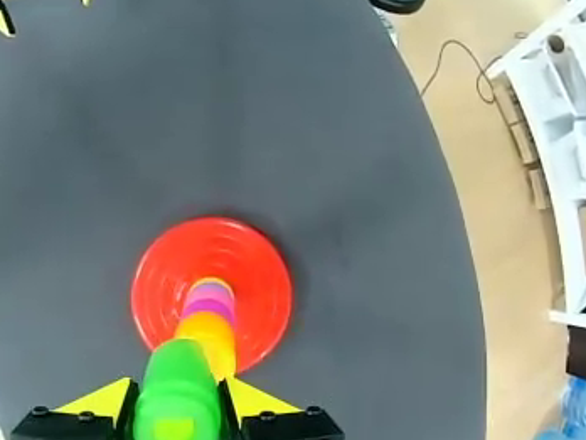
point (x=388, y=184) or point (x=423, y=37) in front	point (x=388, y=184)
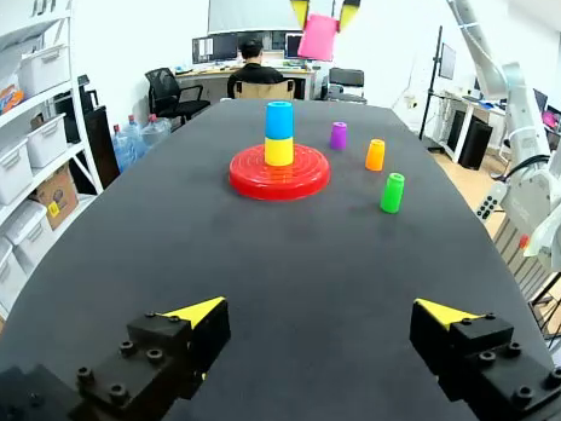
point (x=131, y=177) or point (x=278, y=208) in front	point (x=278, y=208)
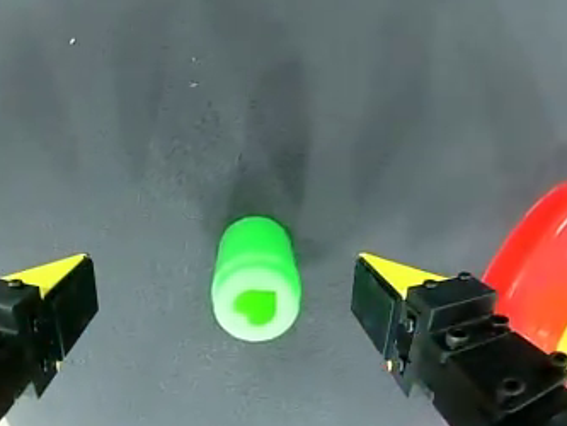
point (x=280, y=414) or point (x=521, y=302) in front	point (x=521, y=302)
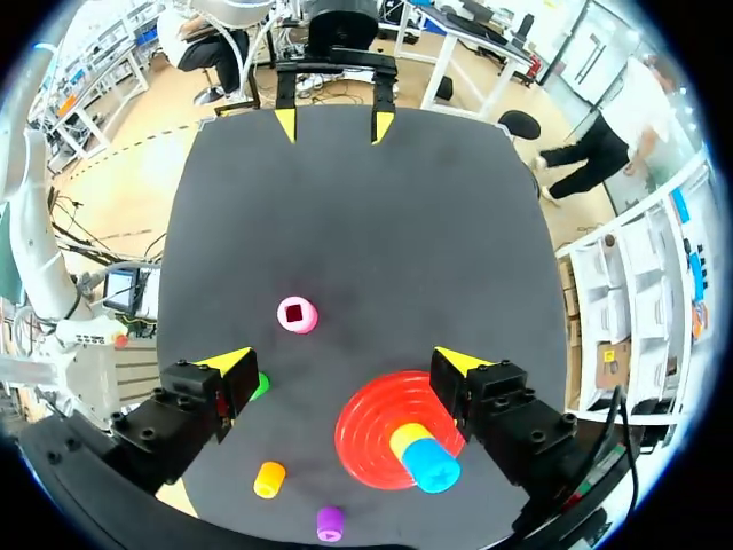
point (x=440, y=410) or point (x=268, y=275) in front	point (x=440, y=410)
